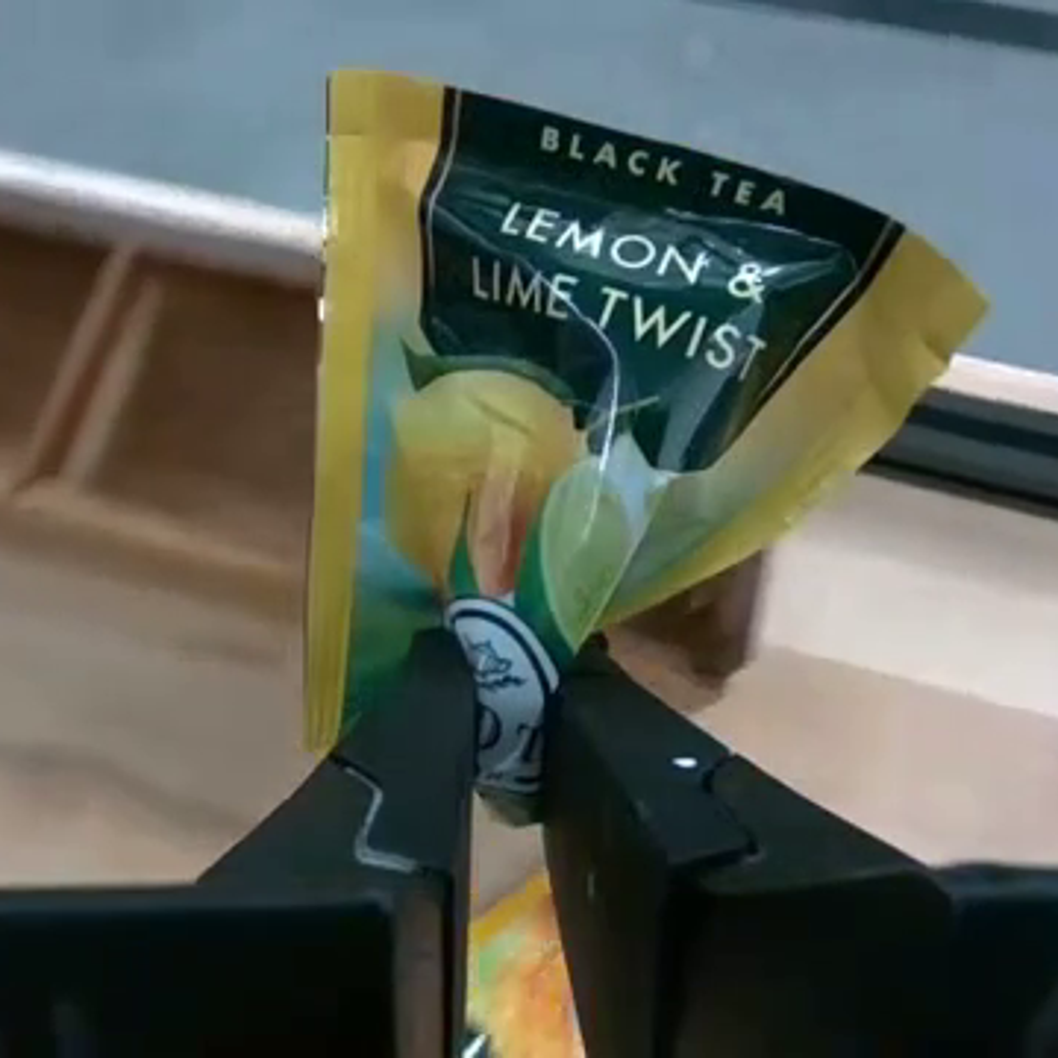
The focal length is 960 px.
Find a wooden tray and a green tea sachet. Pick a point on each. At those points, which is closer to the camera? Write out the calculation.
Wooden tray: at (4, 401), depth ≈ 26.7 cm
Green tea sachet: at (645, 333), depth ≈ 9.6 cm
Comparison: 9.6 < 26.7
Closer: green tea sachet
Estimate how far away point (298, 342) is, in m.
0.266
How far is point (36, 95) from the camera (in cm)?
136.0
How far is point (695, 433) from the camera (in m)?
0.098
